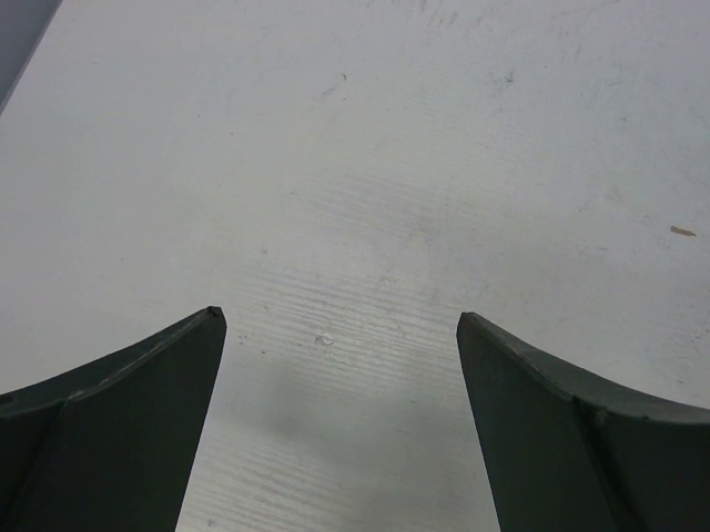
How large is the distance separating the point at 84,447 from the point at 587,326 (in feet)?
0.70

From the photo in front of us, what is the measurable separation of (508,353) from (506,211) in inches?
5.71

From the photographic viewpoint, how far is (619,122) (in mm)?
242

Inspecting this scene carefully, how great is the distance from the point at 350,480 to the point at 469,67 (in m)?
0.23

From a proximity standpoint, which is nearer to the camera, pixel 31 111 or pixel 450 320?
pixel 450 320

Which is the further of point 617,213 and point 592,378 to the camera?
point 617,213

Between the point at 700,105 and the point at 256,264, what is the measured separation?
0.858 ft

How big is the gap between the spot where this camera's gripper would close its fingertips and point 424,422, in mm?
87

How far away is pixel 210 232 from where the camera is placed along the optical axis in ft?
0.77

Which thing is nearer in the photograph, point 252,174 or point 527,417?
point 527,417

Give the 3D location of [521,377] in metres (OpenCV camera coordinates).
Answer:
(0.036, 0.023, 0.092)

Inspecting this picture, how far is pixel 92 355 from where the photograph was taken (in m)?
0.22

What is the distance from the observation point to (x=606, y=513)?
6.6 cm

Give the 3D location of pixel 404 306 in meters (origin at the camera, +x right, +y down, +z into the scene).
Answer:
(0.026, 0.018, 0.219)

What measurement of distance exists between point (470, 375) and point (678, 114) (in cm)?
21.7

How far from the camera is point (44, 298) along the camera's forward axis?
0.746 feet

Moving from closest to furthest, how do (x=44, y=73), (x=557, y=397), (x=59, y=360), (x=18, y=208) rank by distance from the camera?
1. (x=557, y=397)
2. (x=59, y=360)
3. (x=18, y=208)
4. (x=44, y=73)

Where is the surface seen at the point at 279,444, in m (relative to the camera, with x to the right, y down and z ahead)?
(-0.035, 0.082, 0.205)

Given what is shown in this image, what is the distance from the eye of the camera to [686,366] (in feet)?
0.68

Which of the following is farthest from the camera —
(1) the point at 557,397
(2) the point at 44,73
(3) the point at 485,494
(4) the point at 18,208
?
(2) the point at 44,73

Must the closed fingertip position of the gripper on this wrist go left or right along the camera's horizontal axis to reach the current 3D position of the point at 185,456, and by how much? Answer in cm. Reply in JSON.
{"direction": "left", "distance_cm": 4.1}

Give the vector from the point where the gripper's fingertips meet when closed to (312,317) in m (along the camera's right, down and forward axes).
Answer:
(-0.015, 0.006, 0.070)

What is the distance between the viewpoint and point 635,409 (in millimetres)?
67

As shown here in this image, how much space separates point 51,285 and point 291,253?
129 mm

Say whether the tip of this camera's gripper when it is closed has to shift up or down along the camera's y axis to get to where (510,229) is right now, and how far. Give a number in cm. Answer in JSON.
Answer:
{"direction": "up", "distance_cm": 3.9}

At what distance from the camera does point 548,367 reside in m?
0.09

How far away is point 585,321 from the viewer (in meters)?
0.21
